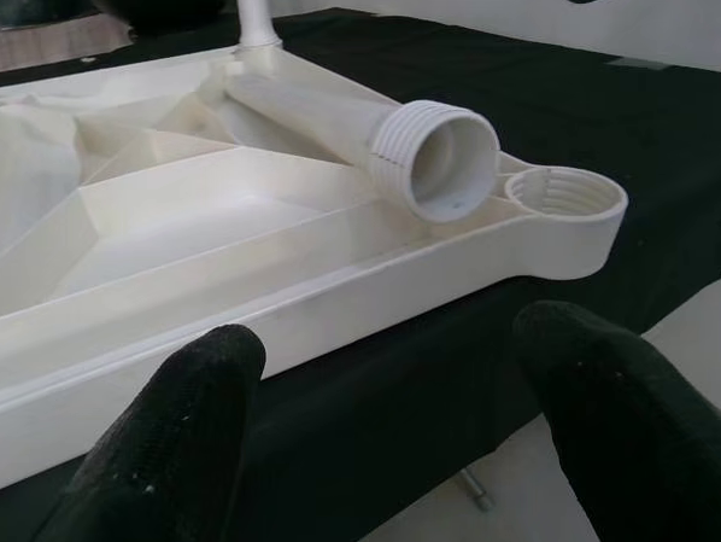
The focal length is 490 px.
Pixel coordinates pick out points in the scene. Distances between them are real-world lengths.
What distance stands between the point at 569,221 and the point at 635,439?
158 millimetres

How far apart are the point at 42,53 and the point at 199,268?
124.8 centimetres

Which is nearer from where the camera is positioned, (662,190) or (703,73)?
(662,190)

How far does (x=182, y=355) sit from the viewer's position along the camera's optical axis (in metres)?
0.080

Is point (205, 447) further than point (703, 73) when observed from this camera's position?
No

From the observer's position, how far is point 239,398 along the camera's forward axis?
3.25 inches

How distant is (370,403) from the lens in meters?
0.191

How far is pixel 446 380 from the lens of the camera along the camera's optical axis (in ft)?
0.691

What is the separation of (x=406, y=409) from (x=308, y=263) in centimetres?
7.6

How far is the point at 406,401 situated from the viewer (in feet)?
0.662

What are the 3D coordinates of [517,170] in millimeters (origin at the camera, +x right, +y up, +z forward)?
(82, 52, 252)

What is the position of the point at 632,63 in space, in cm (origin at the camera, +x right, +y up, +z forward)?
(30.6, 23.3, 54.0)

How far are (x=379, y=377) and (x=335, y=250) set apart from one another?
6.2 centimetres

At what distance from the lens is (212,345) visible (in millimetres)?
84

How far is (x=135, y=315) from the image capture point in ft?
0.601

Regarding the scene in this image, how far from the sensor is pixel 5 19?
104.8 cm

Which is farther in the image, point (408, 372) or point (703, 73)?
point (703, 73)
